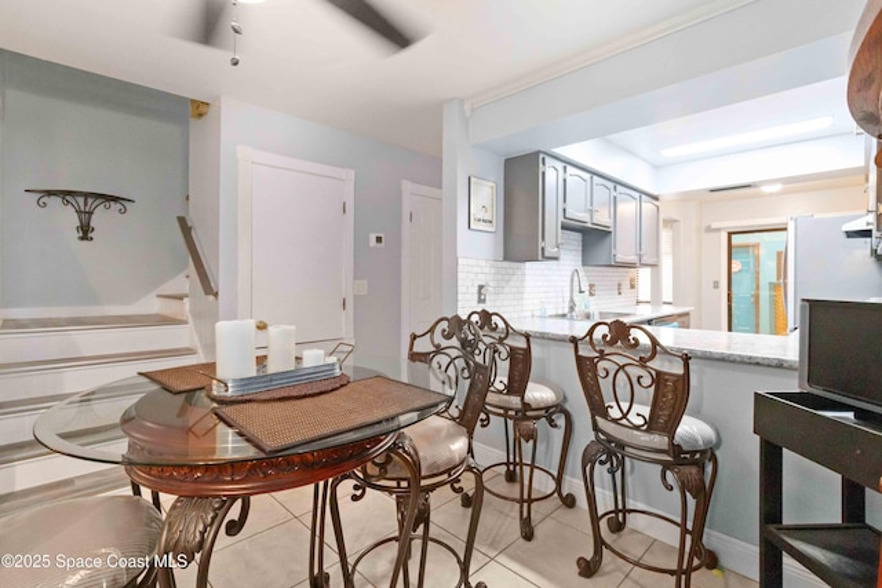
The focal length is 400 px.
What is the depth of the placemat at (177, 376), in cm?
151.7
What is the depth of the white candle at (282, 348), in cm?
142.3
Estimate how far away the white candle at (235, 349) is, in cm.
131.8
